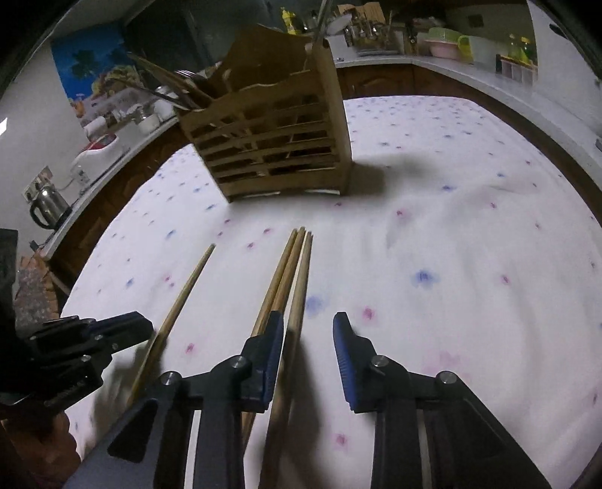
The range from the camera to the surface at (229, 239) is 208 millimeters.
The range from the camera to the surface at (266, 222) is 207 millimeters.
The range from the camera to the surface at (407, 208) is 173 millimeters.
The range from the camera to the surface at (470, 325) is 104 millimeters.
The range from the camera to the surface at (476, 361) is 91 millimeters.
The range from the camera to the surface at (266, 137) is 176 millimeters.
